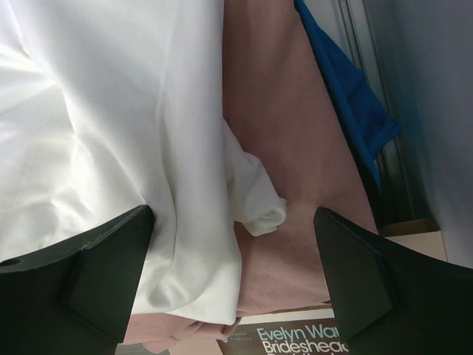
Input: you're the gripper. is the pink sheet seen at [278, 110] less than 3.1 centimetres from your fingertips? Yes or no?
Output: No.
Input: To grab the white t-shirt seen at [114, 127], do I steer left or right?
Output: Left.
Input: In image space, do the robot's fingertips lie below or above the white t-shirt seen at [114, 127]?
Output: Below.
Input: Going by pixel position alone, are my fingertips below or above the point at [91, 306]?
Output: Above.
